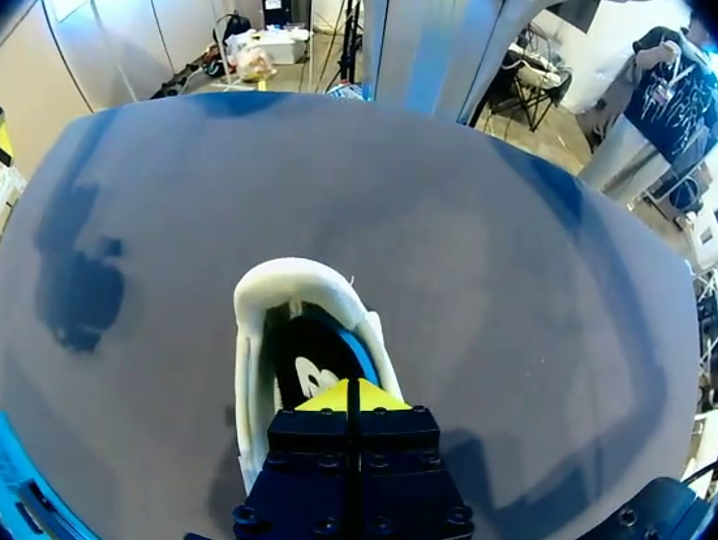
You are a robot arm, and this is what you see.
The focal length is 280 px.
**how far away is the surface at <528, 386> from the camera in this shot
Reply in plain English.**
The surface at <528, 386> is at a depth of 7.7 in.

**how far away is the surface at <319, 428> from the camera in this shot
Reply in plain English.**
The surface at <319, 428> is at a depth of 2.9 in.

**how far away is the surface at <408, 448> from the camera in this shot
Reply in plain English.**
The surface at <408, 448> is at a depth of 2.7 in.

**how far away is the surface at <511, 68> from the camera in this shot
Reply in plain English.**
The surface at <511, 68> is at a depth of 48.2 in.

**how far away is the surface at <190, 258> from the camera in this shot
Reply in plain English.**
The surface at <190, 258> is at a depth of 8.6 in.

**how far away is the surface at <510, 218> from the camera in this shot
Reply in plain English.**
The surface at <510, 218> is at a depth of 10.2 in.

